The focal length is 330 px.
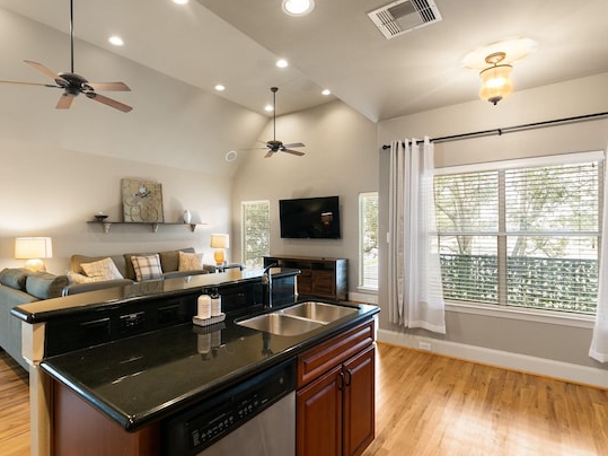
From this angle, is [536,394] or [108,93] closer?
[536,394]

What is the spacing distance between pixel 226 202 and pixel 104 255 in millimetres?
2962

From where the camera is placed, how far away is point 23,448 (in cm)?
210

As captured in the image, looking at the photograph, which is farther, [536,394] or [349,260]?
[349,260]

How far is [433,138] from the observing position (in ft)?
12.9

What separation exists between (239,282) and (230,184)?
20.3 feet

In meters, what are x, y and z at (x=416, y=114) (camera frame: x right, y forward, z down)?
(1.33, 4.06, -1.35)

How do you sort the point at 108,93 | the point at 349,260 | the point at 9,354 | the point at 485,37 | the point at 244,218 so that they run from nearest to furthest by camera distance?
the point at 485,37 < the point at 9,354 < the point at 108,93 < the point at 349,260 < the point at 244,218

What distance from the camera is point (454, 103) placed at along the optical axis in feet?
12.5

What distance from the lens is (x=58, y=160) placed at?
505cm

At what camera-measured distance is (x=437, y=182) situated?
4010 millimetres

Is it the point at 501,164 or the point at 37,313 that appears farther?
the point at 501,164

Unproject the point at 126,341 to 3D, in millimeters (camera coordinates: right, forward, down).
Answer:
(-811, 1472, 517)

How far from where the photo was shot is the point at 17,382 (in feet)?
9.70

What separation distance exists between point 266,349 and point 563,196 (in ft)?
11.2

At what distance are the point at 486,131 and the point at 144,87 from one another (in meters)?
4.69

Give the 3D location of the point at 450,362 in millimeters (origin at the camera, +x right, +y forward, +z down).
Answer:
(1573, 3715, 1456)

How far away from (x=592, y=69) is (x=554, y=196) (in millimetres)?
1143

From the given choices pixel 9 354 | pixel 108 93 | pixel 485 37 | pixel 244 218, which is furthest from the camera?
pixel 244 218

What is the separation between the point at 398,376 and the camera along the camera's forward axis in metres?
3.35

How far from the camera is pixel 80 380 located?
1.07 m

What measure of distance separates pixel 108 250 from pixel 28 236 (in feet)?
3.97

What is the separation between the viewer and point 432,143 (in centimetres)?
393
